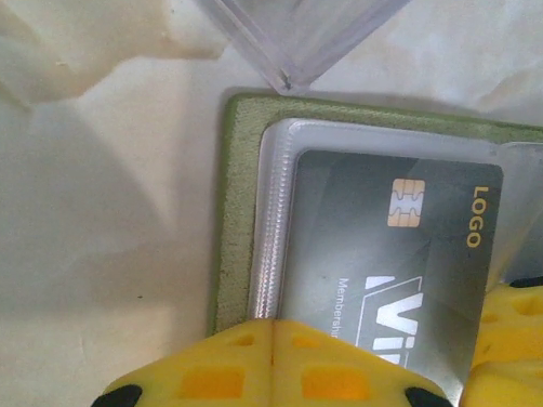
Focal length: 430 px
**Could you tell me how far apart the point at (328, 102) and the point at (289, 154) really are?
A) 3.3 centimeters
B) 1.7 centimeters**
B

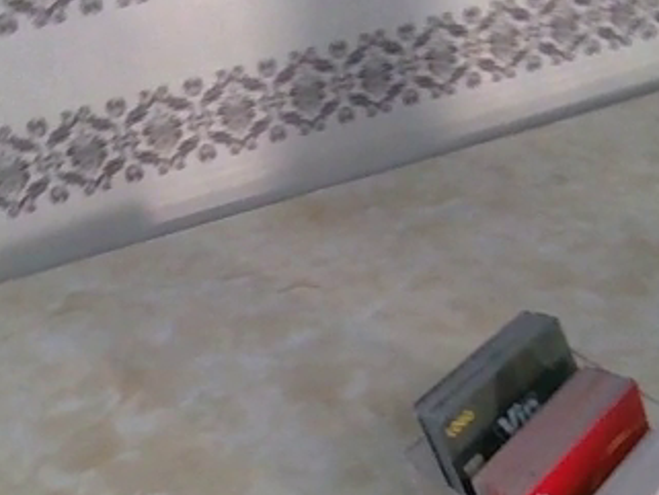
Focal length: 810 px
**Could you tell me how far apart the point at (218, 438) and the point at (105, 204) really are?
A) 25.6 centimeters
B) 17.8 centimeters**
A

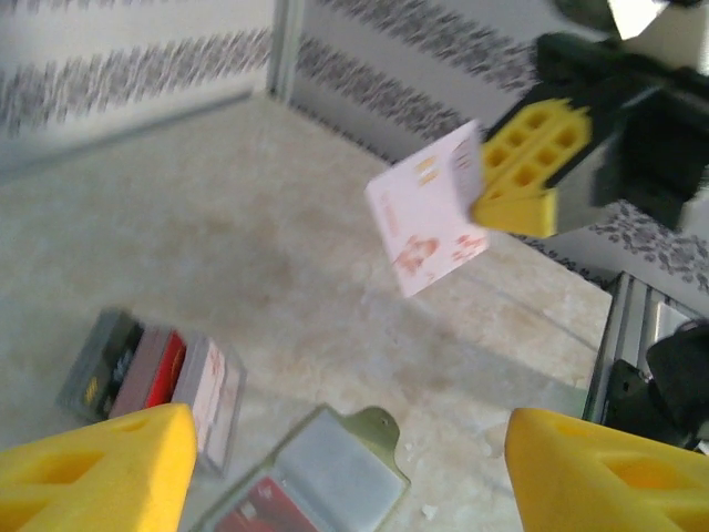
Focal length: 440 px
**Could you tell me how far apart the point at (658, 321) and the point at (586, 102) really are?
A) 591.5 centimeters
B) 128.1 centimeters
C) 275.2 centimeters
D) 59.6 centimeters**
D

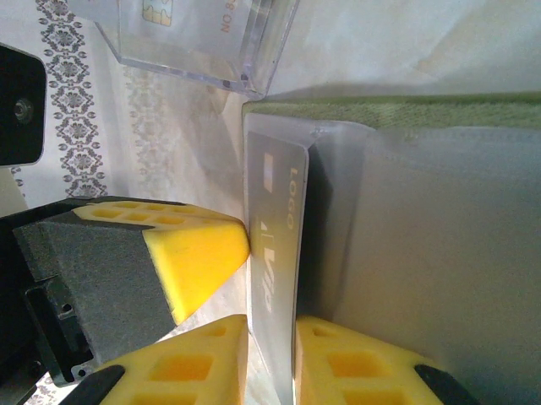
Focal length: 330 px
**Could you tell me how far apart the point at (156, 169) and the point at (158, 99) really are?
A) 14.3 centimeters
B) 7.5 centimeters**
B

